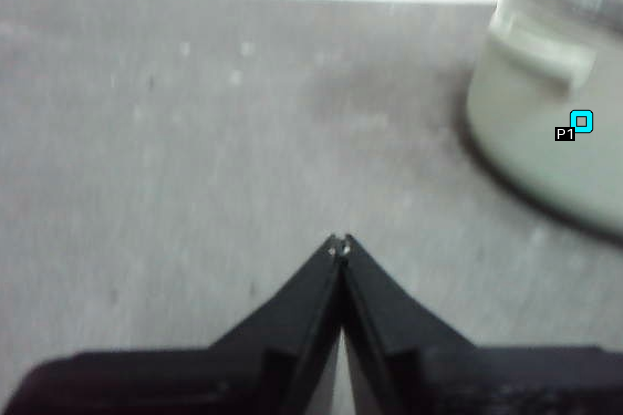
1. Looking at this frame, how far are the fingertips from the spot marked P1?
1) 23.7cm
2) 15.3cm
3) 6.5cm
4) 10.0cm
1
